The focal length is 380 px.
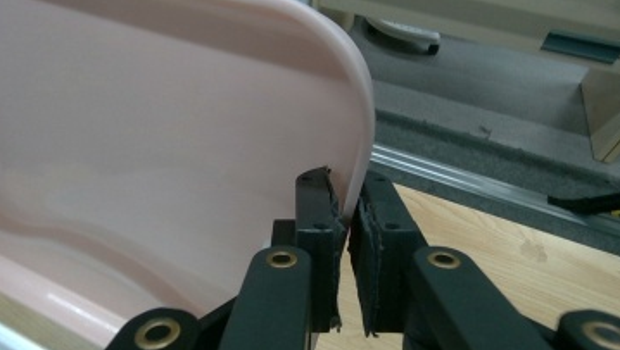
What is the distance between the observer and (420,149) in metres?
1.336

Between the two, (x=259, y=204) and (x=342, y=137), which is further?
(x=259, y=204)

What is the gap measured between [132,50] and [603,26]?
1.400m

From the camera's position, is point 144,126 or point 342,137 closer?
point 342,137

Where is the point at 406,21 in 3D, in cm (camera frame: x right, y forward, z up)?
(34.3, 133.3, 54.6)

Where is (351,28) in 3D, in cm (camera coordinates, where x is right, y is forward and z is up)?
(21.4, 193.8, 75.8)

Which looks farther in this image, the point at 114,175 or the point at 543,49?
the point at 543,49

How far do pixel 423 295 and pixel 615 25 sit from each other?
4.659 ft

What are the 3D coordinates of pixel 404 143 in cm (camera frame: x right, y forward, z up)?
(33.9, 134.7, 11.1)

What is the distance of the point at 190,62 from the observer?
12.0cm

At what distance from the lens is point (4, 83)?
0.538 ft

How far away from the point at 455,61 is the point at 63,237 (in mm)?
1864

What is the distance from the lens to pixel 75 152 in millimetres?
165

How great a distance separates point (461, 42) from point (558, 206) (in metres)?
1.058

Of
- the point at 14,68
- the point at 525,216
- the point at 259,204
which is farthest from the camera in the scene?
the point at 525,216

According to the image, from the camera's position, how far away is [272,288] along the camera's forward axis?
2.38 inches

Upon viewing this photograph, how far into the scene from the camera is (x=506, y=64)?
69.44 inches

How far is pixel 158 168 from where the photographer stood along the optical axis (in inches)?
5.93

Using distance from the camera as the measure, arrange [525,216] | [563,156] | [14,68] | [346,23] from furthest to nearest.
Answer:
[346,23] > [563,156] > [525,216] > [14,68]

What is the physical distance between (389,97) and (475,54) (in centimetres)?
61.1

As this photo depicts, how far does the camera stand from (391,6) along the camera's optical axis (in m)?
1.318

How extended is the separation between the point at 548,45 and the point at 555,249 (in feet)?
3.571

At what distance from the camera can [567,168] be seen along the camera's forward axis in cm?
130.6
